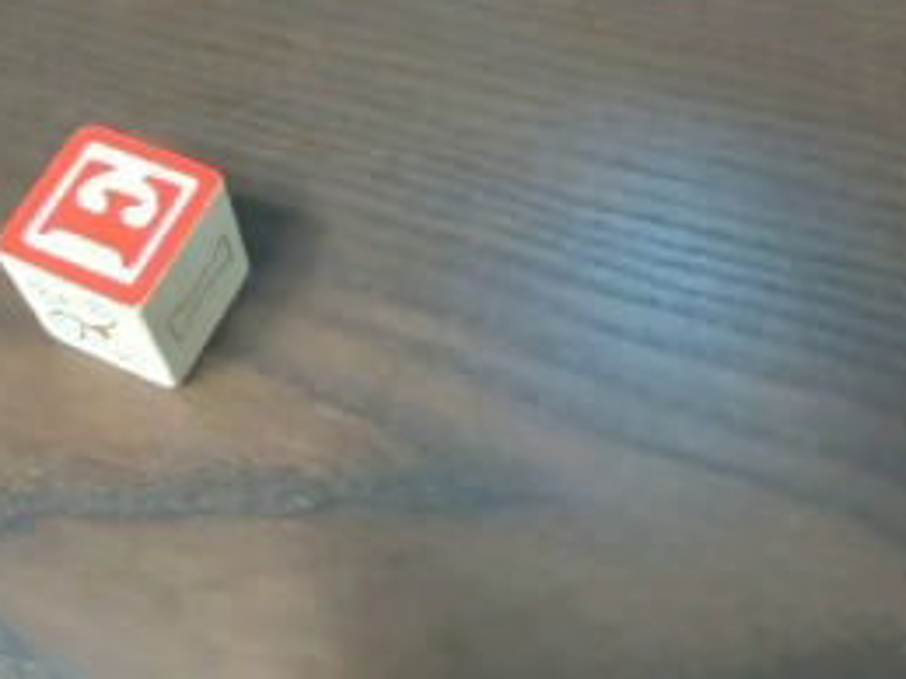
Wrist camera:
1. Along the viewing direction, how far away is the block at (117,243), in centimeters? Tell me briefly.
Maybe 19.0 cm.
2. Let's figure out how wide the block at (117,243) is. Measure in centimeters. Tell me briefly.
Looks like 4.0 cm.
